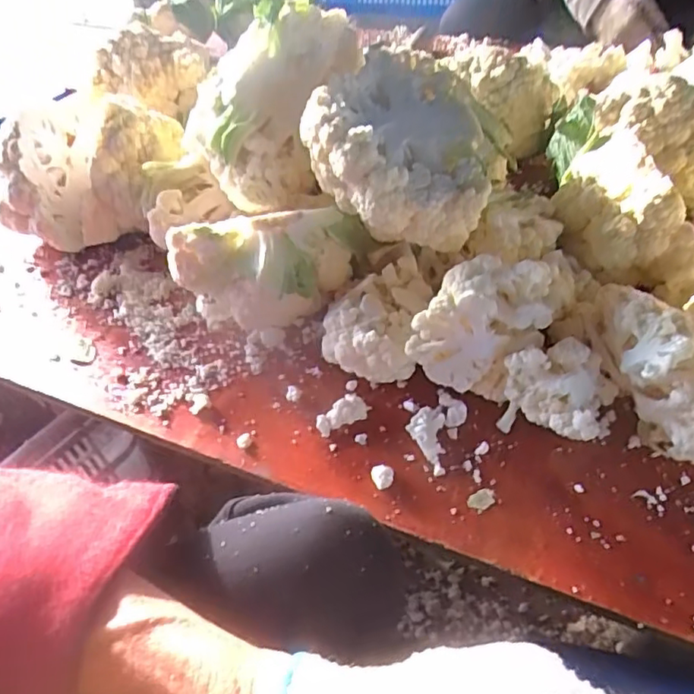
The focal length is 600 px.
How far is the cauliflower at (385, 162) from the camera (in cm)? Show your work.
Edge pixels: (397, 50), (397, 242)
Real span ≈ 14.7 cm
Span in the image = 242 − 50 = 192 px
Distance = focal length × real span / span in the image = 600 × 14.7 / 192 = 45.9 cm
